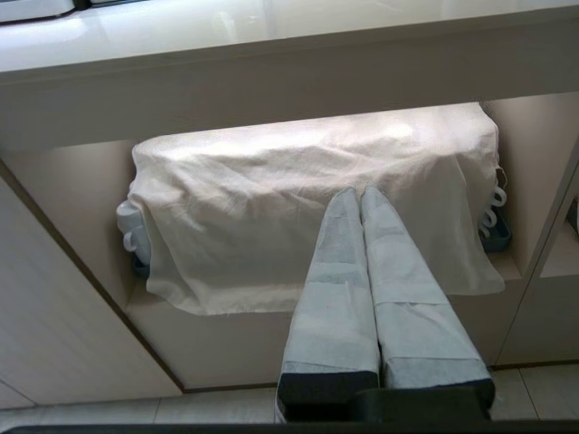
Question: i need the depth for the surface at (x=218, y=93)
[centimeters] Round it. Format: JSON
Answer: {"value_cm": 49}

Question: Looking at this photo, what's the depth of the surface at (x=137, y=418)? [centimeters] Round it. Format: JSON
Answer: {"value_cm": 108}

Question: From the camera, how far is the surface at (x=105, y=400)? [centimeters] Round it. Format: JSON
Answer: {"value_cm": 111}

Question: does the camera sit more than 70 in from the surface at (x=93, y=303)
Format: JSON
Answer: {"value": false}

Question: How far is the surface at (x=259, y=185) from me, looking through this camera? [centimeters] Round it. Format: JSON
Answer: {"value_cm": 78}

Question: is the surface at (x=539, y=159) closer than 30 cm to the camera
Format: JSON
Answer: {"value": false}

